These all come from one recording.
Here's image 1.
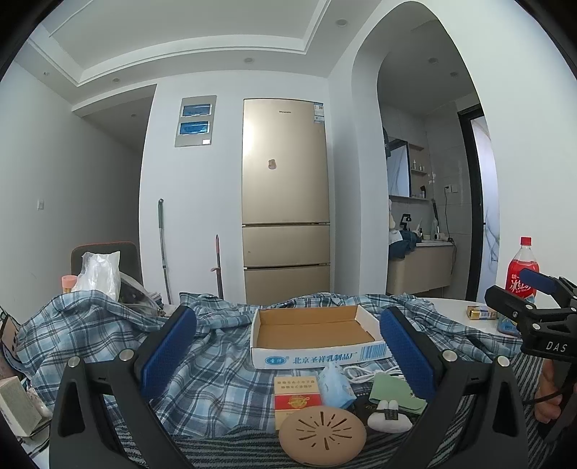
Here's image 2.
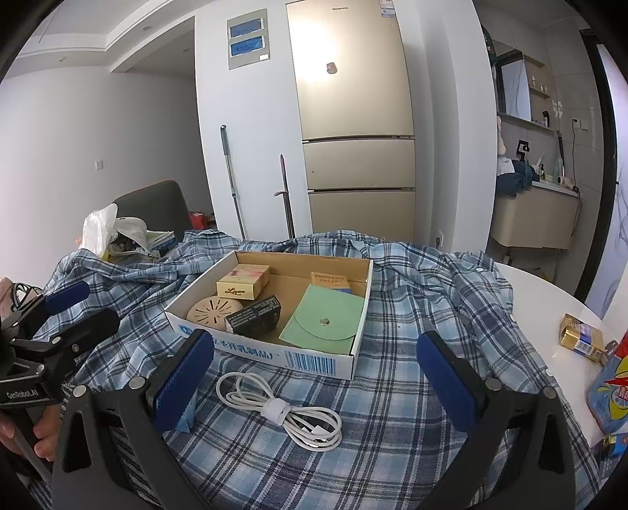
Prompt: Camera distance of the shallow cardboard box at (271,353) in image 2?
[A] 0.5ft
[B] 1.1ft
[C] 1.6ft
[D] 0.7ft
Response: [D] 0.7ft

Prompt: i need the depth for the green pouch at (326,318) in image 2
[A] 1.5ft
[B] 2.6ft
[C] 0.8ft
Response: [C] 0.8ft

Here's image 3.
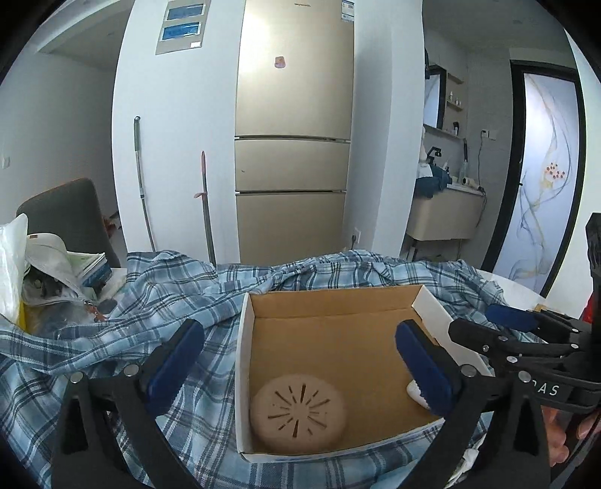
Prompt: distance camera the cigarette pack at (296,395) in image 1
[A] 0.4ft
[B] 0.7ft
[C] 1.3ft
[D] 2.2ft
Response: [B] 0.7ft

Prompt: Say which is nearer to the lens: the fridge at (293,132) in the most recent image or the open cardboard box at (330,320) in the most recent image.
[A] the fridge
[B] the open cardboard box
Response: [B] the open cardboard box

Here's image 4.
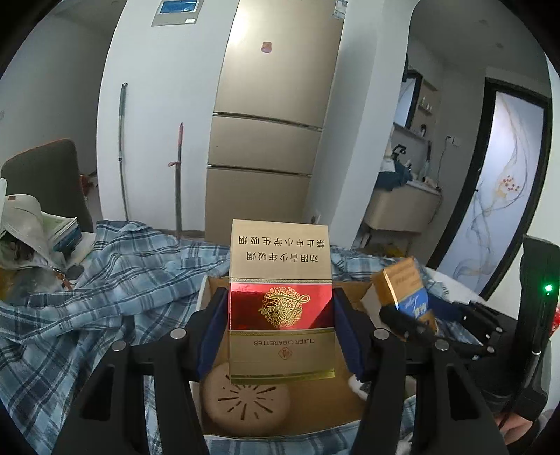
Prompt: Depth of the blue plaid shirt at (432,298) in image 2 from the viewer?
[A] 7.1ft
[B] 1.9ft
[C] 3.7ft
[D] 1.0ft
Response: [D] 1.0ft

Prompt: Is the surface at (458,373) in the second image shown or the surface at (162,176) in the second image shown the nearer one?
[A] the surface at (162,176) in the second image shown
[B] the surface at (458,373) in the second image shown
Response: [B] the surface at (458,373) in the second image shown

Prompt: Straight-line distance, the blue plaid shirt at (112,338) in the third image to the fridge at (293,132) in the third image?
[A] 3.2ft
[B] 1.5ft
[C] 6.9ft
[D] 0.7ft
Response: [A] 3.2ft

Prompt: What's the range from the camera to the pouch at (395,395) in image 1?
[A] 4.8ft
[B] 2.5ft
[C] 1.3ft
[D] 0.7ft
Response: [D] 0.7ft

